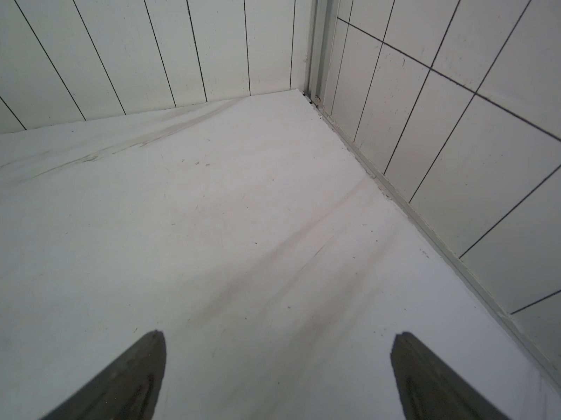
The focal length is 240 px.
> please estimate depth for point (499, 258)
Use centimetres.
22.2cm
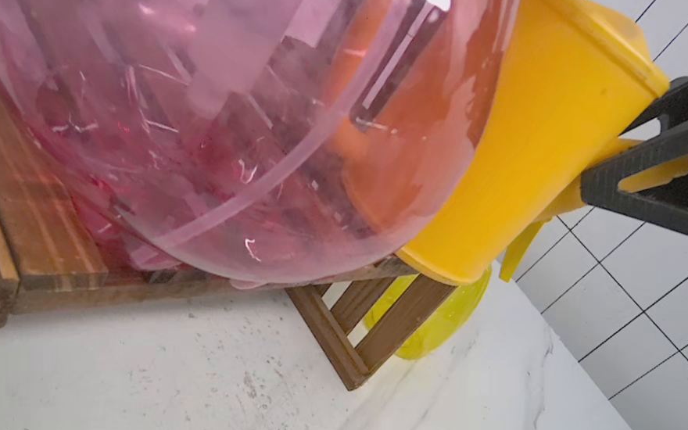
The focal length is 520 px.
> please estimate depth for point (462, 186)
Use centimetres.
24.3cm
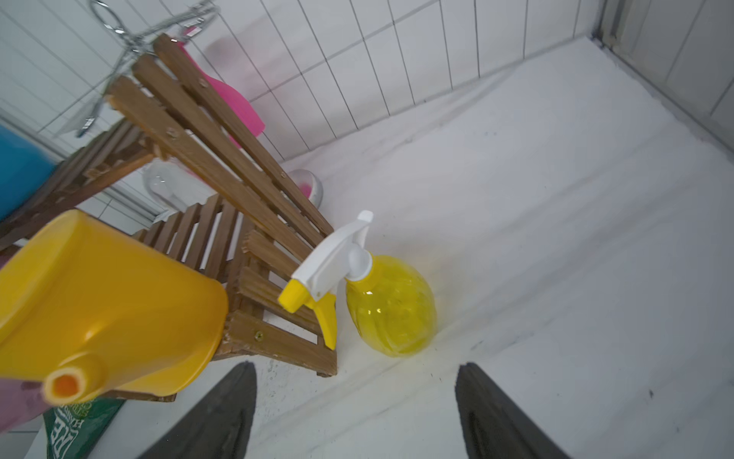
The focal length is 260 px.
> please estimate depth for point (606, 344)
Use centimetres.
22.6cm
